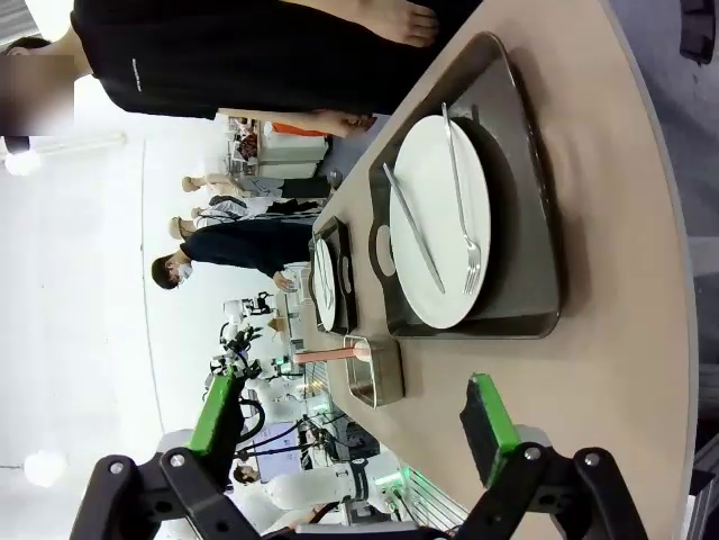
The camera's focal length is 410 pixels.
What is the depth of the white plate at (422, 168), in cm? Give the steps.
Actual size ≈ 25.4 cm
Opposite edges: (440, 117), (440, 327)
Size in pixels = 327 − 117 = 210 px
Depth = focal length × actual size ÷ size in pixels = 410 × 25.4 ÷ 210 = 49.6 cm
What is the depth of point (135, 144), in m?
4.030
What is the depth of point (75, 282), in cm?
379.4
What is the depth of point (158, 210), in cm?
414.7
